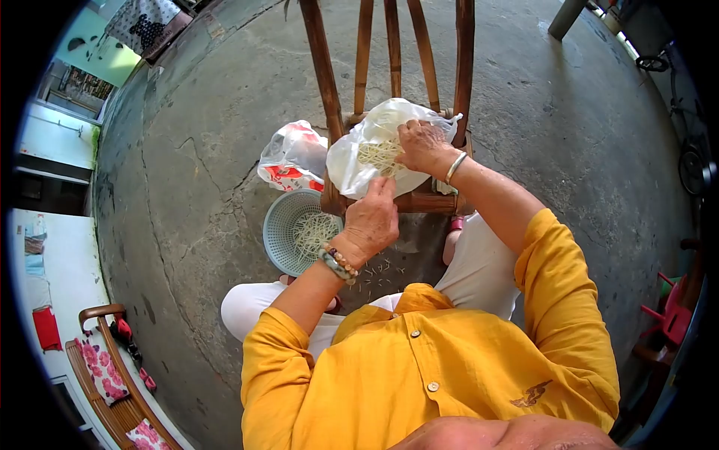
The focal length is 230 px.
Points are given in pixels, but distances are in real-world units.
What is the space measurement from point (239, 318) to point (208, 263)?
69.7 centimetres

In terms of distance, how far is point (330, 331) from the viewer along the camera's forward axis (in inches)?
17.74

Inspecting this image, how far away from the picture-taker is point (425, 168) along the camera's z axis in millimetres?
362

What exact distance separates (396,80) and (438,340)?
50.1 cm

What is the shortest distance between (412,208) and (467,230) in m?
0.150

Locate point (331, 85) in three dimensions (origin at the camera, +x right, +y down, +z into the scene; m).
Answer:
(-0.072, -0.272, 0.404)

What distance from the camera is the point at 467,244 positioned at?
1.294 ft

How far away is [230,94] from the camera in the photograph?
920 mm

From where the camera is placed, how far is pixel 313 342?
0.446 m

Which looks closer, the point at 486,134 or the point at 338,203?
the point at 338,203

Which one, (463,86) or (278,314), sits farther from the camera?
(463,86)

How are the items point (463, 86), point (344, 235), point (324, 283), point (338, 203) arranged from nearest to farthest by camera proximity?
point (324, 283), point (344, 235), point (463, 86), point (338, 203)

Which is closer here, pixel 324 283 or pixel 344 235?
pixel 324 283

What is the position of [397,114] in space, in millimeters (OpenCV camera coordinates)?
(60, -211, 423)

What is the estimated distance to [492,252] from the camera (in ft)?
1.090

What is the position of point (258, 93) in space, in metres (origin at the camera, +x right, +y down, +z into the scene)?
(-0.517, -0.605, 0.891)

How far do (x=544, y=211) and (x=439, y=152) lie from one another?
0.187m

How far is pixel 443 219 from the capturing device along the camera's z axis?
2.485 ft

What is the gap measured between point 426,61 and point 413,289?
477 millimetres

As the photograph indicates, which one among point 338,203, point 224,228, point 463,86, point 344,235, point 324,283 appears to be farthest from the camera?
point 224,228

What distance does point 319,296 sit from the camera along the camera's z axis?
0.302 metres

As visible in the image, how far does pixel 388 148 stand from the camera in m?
0.463

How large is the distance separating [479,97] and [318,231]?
811 mm
